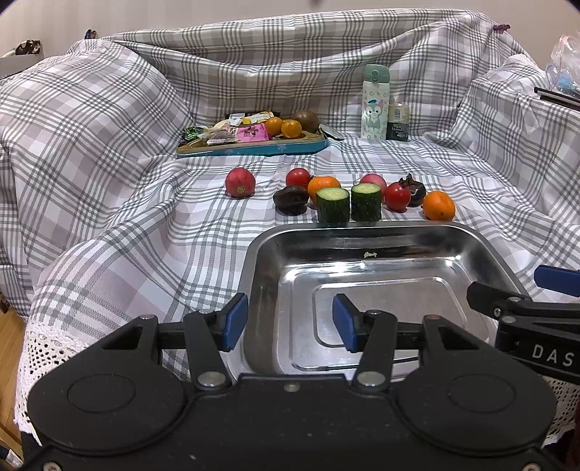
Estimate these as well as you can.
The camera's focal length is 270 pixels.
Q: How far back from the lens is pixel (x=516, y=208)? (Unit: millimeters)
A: 285
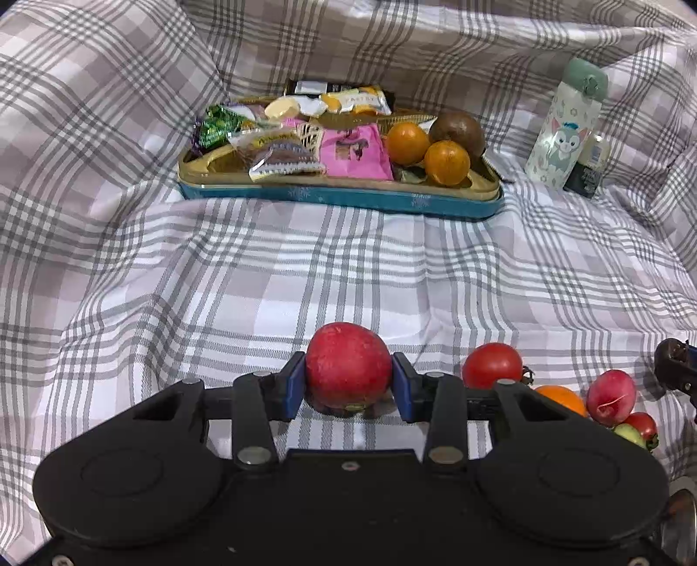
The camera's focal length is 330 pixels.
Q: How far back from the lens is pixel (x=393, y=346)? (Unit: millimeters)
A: 183
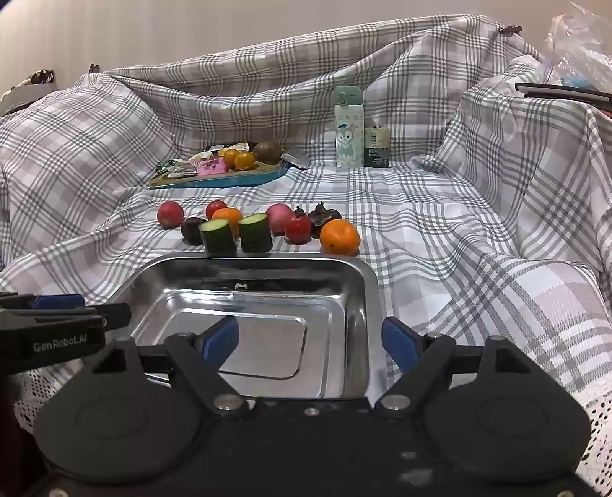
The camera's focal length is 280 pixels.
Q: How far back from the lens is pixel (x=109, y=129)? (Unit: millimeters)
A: 489
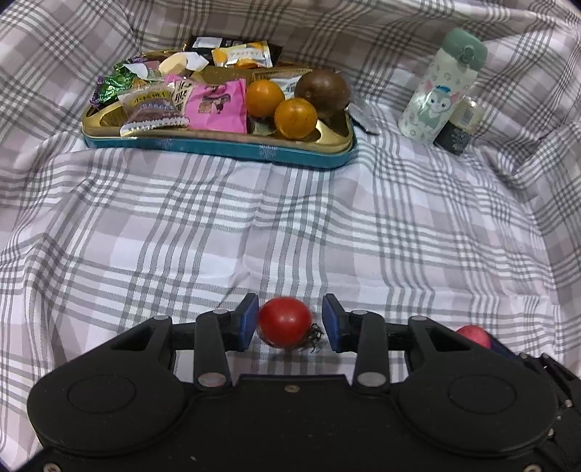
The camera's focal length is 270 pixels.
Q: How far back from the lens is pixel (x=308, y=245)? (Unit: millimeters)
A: 213
